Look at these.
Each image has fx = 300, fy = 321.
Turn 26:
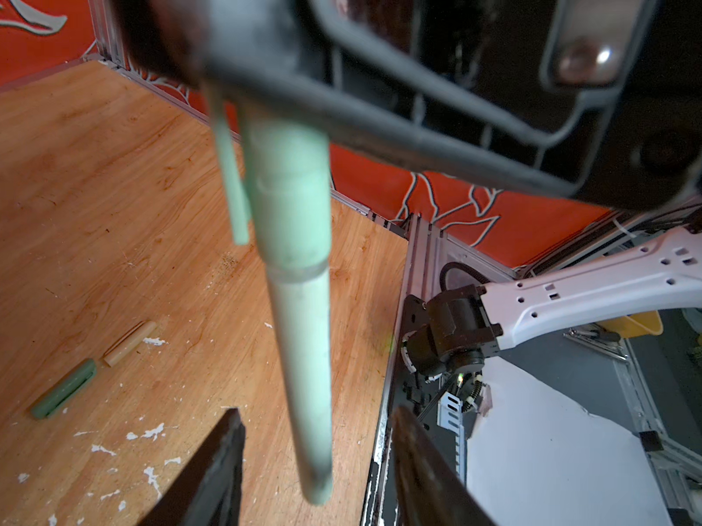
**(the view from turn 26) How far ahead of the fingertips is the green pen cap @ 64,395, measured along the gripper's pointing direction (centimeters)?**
Approximately 13.6 cm

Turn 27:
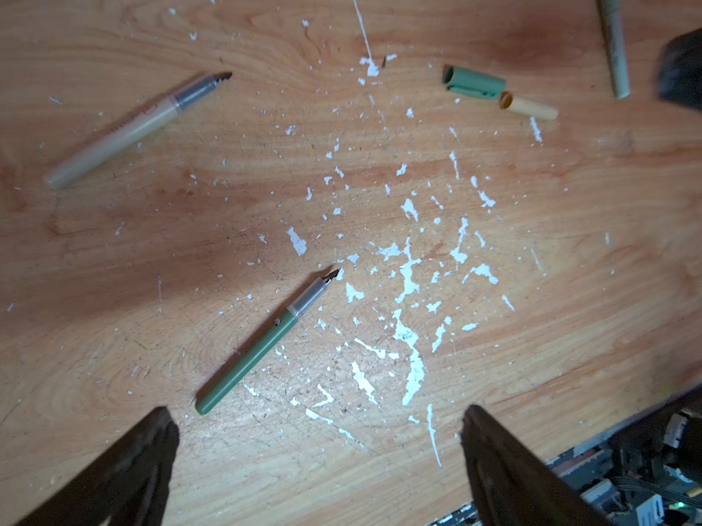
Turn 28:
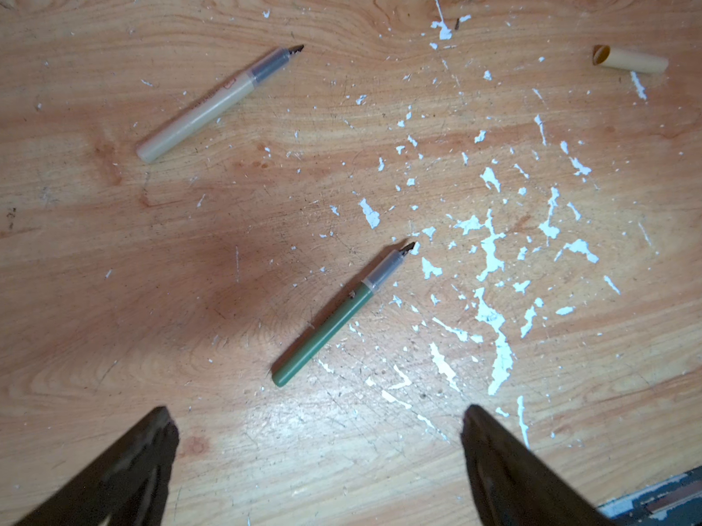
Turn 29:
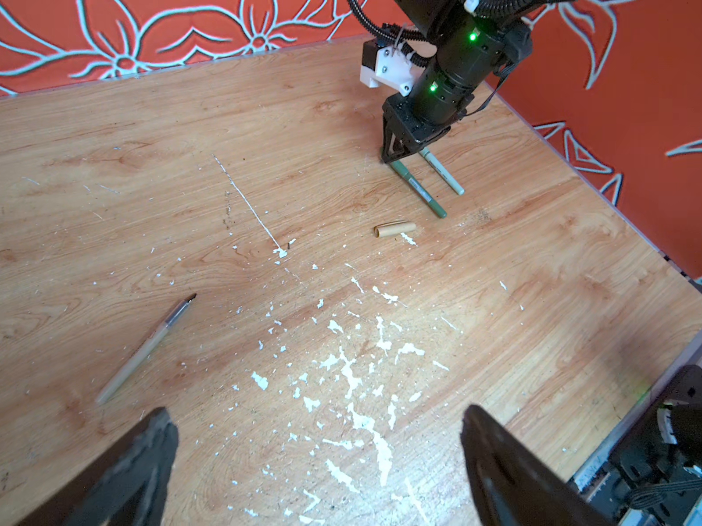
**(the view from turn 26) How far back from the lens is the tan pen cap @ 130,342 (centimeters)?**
Approximately 32.7 cm

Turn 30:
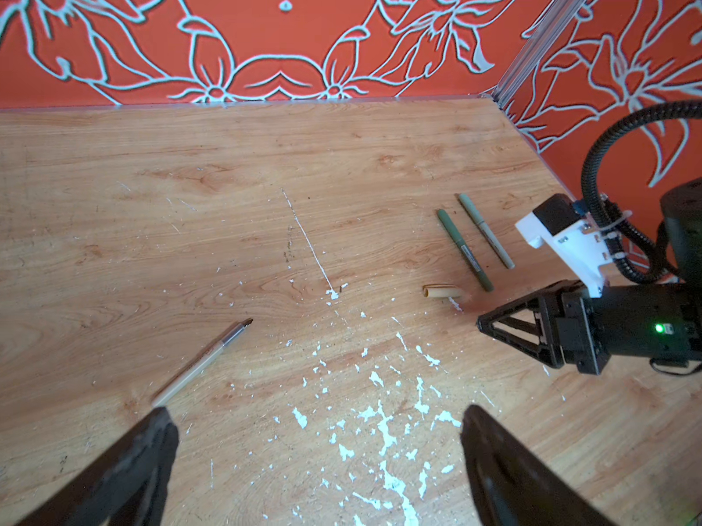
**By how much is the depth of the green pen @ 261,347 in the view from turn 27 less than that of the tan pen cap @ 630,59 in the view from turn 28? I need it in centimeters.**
4.3 cm

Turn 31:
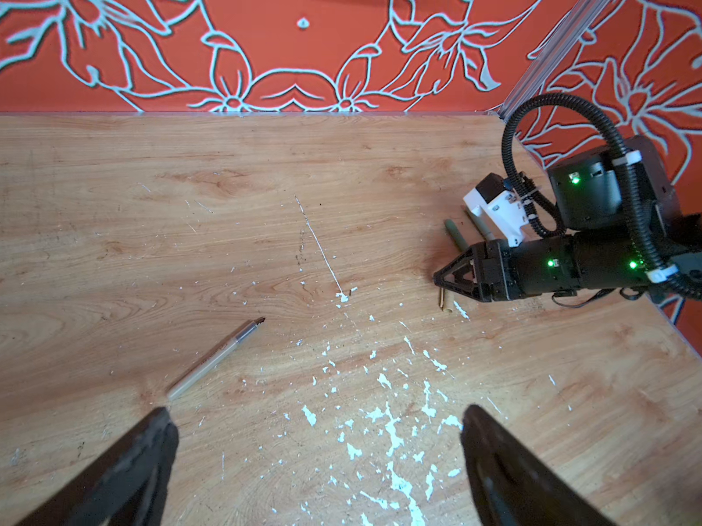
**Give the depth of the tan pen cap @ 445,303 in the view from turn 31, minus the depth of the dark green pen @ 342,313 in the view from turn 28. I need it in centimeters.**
23.8 cm

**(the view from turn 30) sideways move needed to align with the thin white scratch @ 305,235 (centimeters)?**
Left: 1.0 cm

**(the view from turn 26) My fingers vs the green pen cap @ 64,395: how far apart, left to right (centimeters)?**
Left: 24.1 cm

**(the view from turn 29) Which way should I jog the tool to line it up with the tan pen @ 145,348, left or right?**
Left

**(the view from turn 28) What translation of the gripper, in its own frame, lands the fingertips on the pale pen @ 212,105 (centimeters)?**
Left: 6.1 cm, up: 8.3 cm, forward: 13.6 cm

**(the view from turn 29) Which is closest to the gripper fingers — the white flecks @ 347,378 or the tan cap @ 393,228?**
The white flecks

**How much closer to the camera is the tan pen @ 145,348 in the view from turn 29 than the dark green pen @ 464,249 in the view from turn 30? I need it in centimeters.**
17.2 cm

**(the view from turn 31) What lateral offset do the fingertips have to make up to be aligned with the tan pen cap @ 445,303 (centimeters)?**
Right: 19.1 cm

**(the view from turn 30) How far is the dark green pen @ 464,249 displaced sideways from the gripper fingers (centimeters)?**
Right: 23.7 cm

